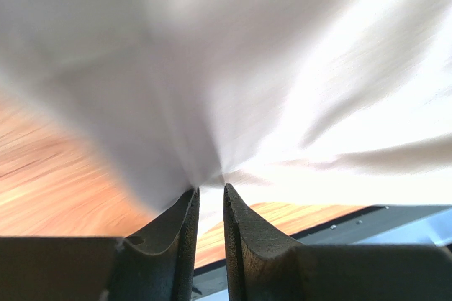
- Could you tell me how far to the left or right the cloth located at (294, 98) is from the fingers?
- right 0.043 metres
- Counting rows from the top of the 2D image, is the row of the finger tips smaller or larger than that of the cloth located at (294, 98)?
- larger
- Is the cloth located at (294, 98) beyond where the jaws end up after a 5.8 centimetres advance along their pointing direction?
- no
